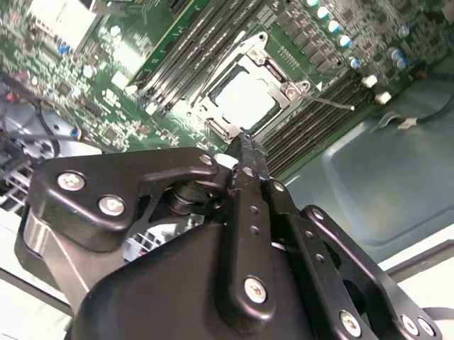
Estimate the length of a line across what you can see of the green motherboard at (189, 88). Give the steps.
Real size: about 34.7 cm
Edge pixels: (28, 88), (403, 88)
Apparent size = 403 - 28 = 375 px
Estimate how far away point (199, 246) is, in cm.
7.6
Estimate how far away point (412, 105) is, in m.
0.225
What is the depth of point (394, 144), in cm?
21.6
